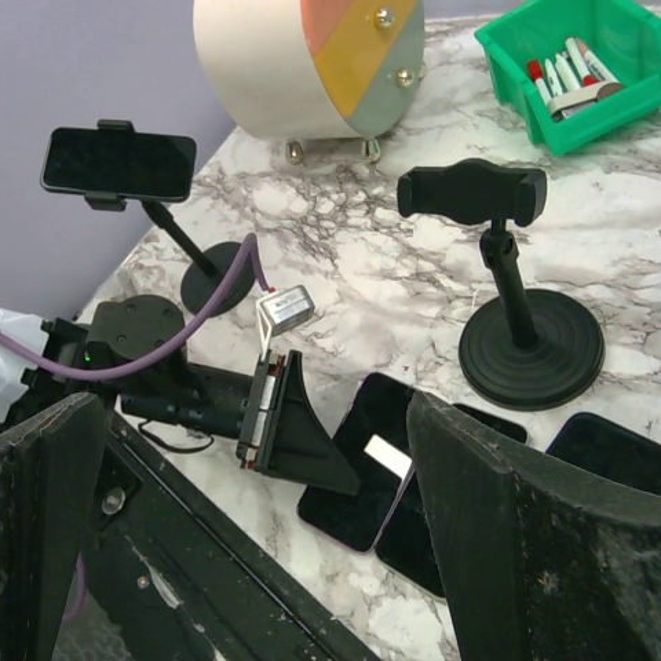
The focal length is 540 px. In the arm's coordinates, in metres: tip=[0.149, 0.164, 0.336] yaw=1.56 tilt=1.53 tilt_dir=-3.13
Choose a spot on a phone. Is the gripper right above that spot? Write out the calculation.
Phone: at (127, 164)
Where the gripper would land: (483, 606)
Offset right in the image ≈ -0.202 m
Offset up in the image ≈ 0.372 m
Image right, in the arm's axes = (cos(yaw), sin(yaw)) = (cos(1.56), sin(1.56)) = (0.011, 1.000)
Image up, in the arm's axes = (-sin(yaw), cos(yaw)) = (-1.000, 0.011)
Move = offset right × image right + offset up × image up = -0.202 × (0.011, 1.000) + 0.372 × (-1.000, 0.011) = (-0.374, -0.198) m
Target = tip + move = (0.149, 0.164) + (-0.374, -0.198) = (-0.225, -0.034) m
Distance to move = √((-0.374)² + (-0.198)²) = 0.423 m
Lined up (within 0.02 m)? 0.423 ≥ 0.02, so no
